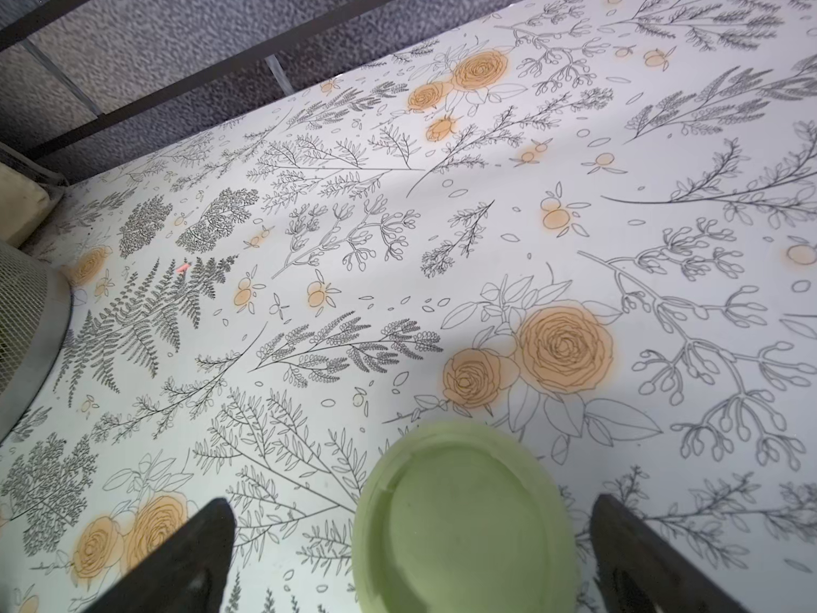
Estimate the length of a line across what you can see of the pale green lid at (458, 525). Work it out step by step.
True size ≈ 7.9 cm
Edges: (354, 525), (570, 525)
Size in the image = 570 - 354 = 216 px
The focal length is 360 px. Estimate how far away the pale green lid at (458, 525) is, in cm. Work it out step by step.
Distance = focal length * true size / size in the image = 360 * 7.9 / 216 = 13.2 cm
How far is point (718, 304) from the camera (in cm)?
14.6
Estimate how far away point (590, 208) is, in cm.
18.4
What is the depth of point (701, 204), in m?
0.166
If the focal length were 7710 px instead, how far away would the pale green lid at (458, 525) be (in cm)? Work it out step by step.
Distance = focal length * true size / size in the image = 7710 * 7.9 / 216 = 282.0 cm
